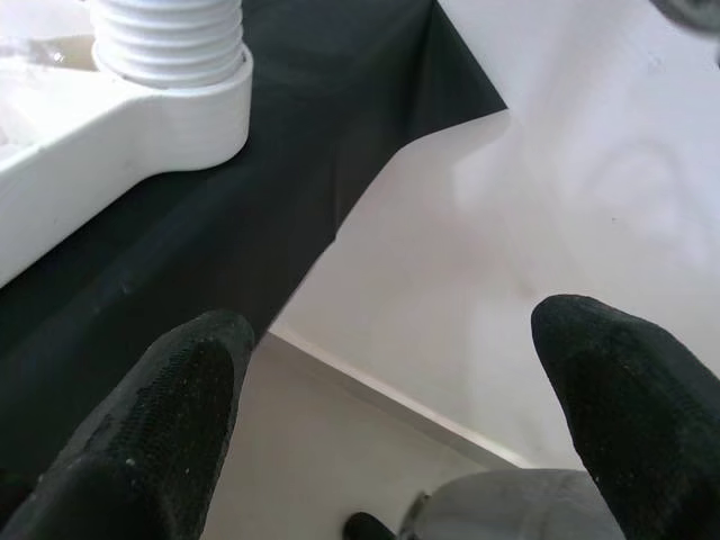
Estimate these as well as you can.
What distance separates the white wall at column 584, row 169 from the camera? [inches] It's roughly 18.3 inches from the lens.
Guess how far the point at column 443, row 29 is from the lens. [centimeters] 41.7 centimeters from the camera.
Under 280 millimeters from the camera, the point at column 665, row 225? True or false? False
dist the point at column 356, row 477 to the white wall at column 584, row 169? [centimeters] Best guess: 65.8 centimeters.
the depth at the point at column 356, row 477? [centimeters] Roughly 84.0 centimeters.
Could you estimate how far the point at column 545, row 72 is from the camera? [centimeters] Approximately 43.0 centimeters.
